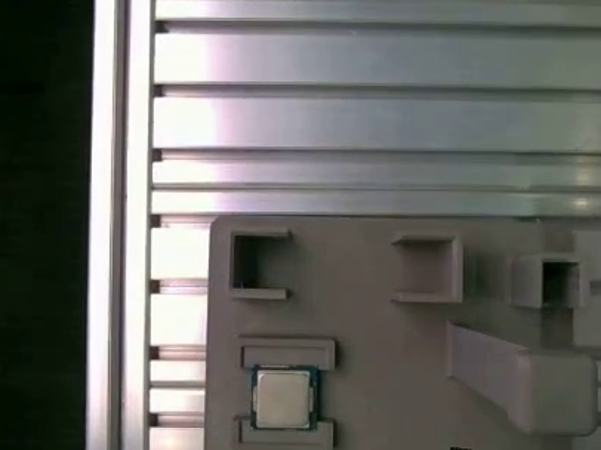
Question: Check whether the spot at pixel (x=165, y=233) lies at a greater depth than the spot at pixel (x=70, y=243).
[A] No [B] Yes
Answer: [A]

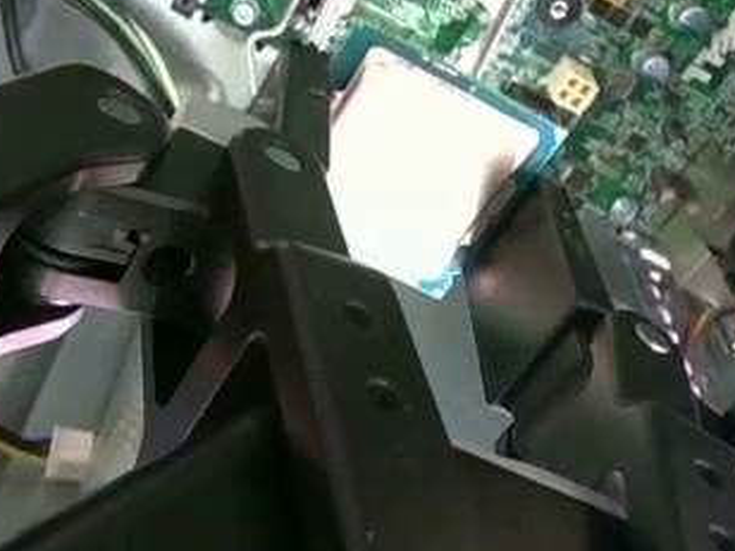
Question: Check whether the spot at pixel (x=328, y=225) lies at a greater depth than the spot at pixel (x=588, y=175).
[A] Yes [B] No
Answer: [B]

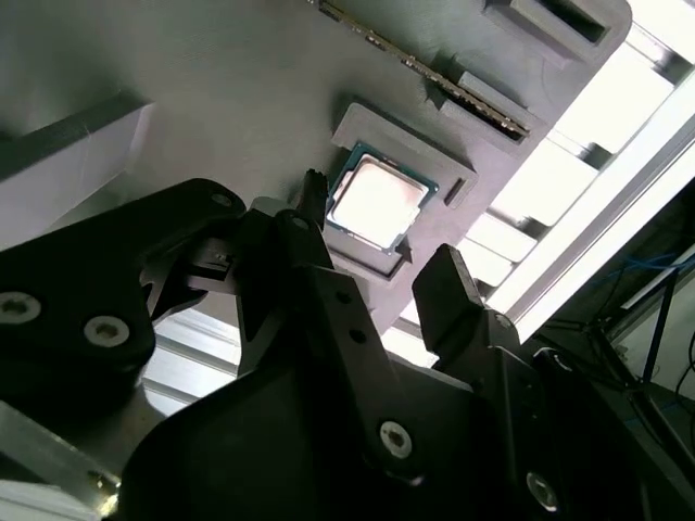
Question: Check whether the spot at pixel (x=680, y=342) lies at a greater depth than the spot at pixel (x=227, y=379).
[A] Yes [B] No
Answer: [A]

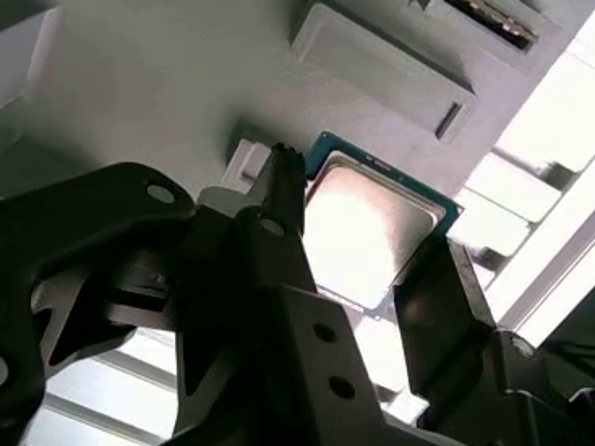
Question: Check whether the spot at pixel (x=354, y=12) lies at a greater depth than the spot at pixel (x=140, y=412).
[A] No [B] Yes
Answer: [A]

